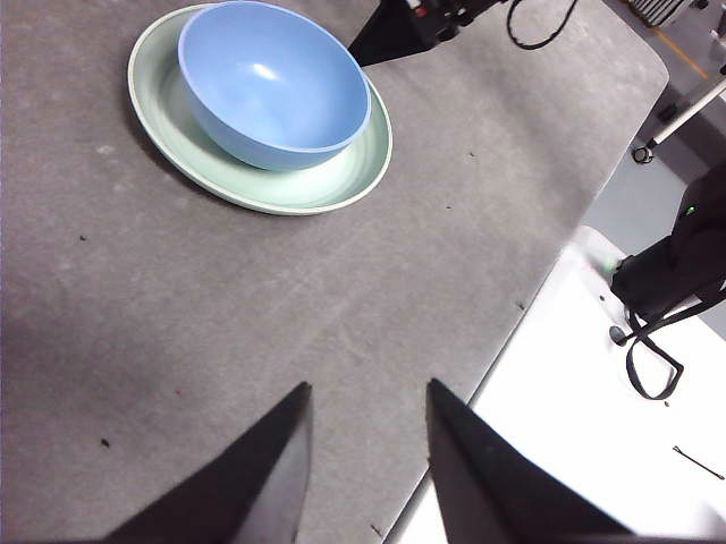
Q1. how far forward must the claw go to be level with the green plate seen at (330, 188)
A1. 0.296 m

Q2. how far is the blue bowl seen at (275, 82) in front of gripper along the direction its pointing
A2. 0.344 m

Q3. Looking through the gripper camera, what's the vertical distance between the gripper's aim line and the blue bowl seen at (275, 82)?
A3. 0.069 m up

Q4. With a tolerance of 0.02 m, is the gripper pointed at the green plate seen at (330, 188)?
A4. no

